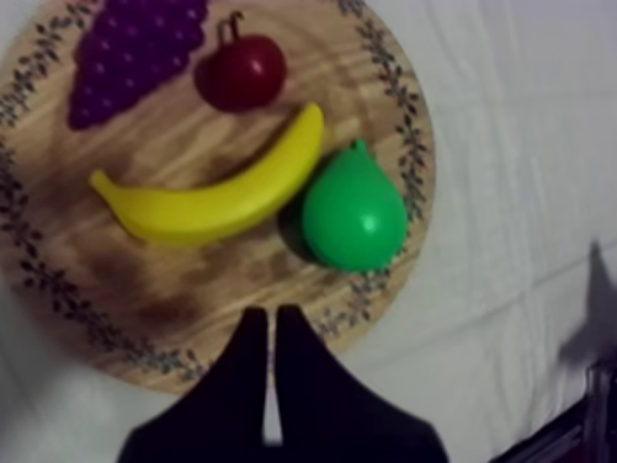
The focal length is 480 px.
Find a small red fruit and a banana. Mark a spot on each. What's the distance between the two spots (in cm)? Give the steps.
Small red fruit: at (243, 76), depth ≈ 27.7 cm
Banana: at (191, 217), depth ≈ 27.9 cm
Difference across the image ≈ 9.0 cm
Depth difference = 27.9 − 27.7 = 0.2 cm
Straight-line distance = √(difference across the image² + depth difference²) = √(9.0² + 0.2²) = 9.0 cm
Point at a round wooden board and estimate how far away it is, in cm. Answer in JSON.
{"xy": [137, 303], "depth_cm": 30.3}
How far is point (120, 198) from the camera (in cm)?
28.2
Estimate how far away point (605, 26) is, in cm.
45.5
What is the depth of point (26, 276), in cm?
27.8
